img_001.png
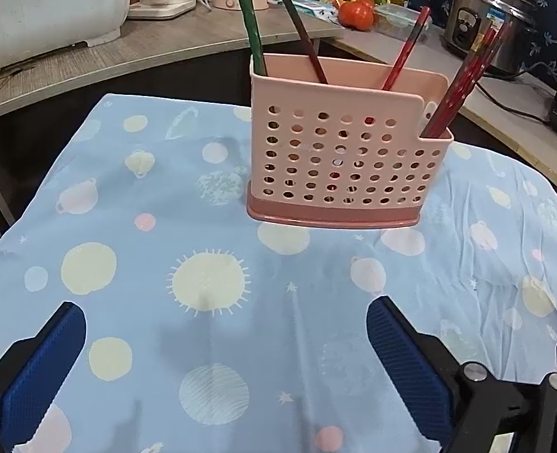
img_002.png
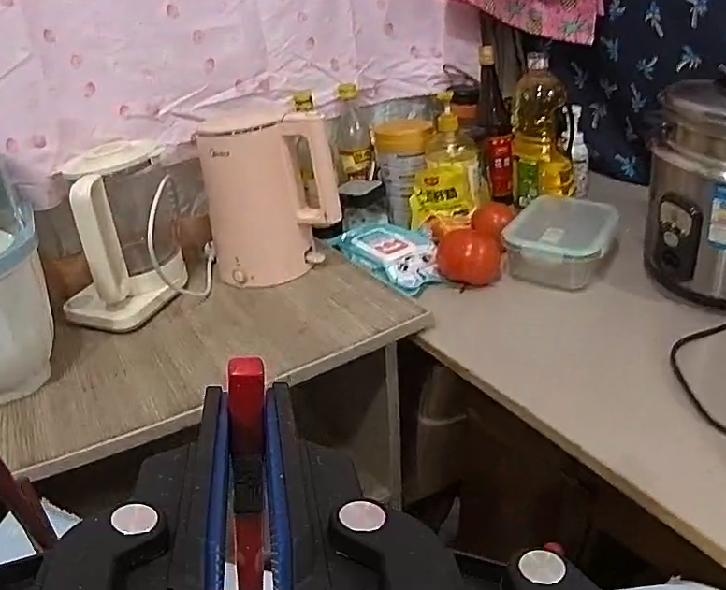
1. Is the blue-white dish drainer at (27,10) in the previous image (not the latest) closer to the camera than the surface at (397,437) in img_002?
yes
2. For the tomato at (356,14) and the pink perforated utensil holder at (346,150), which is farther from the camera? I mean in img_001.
the tomato
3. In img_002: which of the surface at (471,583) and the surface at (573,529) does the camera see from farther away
the surface at (573,529)
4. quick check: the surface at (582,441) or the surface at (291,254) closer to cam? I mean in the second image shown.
the surface at (582,441)
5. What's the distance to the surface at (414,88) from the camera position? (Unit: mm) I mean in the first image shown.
300 mm
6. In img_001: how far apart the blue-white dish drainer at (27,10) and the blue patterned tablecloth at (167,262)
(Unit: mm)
476 mm
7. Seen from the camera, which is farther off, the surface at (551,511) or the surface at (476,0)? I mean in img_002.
the surface at (476,0)
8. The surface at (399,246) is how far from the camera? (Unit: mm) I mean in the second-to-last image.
329 mm
